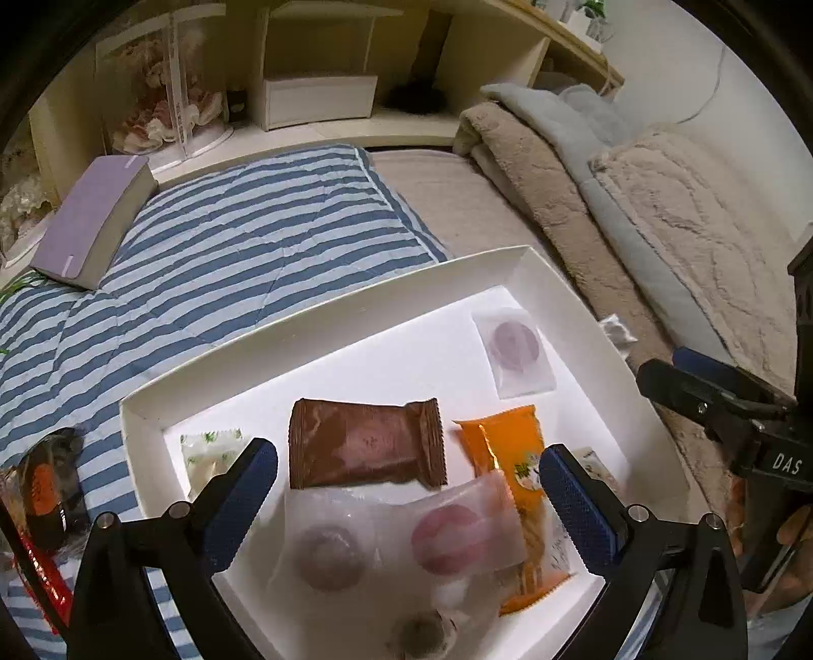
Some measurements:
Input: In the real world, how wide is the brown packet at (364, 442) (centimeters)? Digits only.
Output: 3.9
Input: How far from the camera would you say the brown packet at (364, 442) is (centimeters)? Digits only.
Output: 14.8
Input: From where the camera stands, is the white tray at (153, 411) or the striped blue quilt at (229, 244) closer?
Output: white tray
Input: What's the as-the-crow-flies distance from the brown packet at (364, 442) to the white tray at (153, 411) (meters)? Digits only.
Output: 0.109
